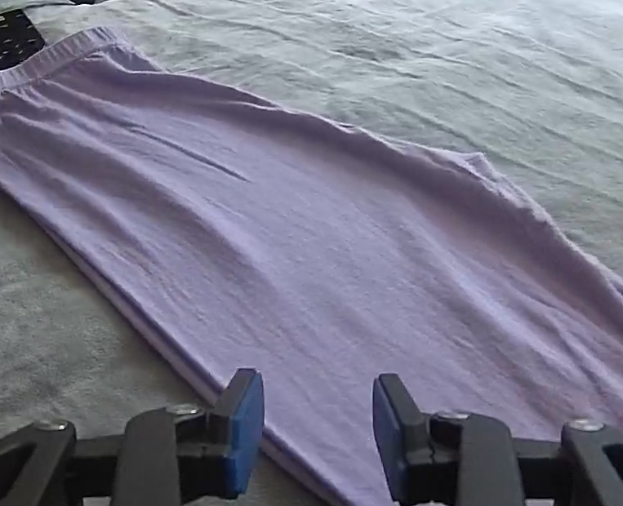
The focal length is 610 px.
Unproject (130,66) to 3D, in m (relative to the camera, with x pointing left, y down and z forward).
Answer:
(0.110, -0.113, 0.346)

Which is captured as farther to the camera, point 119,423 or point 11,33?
point 11,33

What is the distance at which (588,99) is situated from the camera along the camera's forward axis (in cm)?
39.8

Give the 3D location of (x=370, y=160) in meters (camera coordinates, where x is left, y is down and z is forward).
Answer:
(-0.029, -0.046, 0.298)

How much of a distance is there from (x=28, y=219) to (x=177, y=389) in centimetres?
12.5

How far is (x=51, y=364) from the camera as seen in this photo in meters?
0.19

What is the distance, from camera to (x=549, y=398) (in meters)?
0.19

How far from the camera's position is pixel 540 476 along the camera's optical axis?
85mm

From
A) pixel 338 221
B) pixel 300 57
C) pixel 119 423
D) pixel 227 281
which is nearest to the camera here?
pixel 119 423

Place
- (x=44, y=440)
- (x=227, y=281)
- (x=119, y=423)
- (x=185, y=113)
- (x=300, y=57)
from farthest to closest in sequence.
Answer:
(x=300, y=57) > (x=185, y=113) > (x=227, y=281) > (x=119, y=423) > (x=44, y=440)

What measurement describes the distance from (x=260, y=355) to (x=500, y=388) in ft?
0.26

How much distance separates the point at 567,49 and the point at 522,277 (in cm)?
34.6

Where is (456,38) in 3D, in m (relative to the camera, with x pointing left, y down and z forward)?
(-0.122, -0.180, 0.478)

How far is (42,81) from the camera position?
0.32 metres

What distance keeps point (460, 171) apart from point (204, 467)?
0.22m

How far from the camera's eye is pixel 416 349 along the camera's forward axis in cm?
20.5

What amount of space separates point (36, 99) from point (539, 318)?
0.935ft

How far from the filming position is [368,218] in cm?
26.3

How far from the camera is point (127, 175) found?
27.0 cm

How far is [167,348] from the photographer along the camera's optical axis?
20.2 centimetres

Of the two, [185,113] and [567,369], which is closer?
[567,369]

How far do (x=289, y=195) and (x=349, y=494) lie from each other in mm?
146
